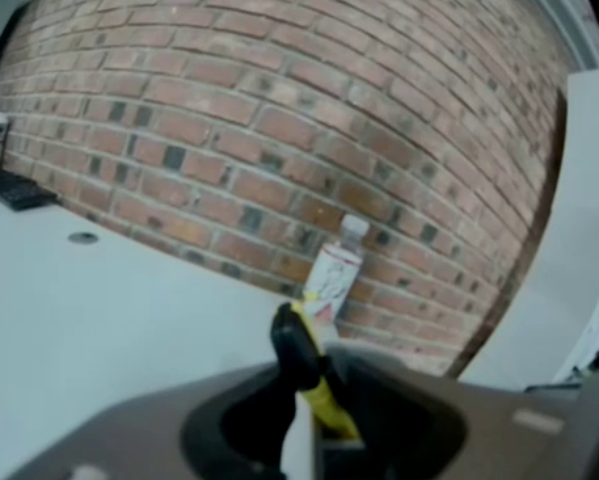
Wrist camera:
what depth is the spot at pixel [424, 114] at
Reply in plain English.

The spot at pixel [424, 114] sits 32.7cm from the camera.

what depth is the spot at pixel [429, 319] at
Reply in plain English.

The spot at pixel [429, 319] sits 43.7cm from the camera.

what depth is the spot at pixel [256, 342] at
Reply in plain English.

The spot at pixel [256, 342] sits 23.1cm from the camera.

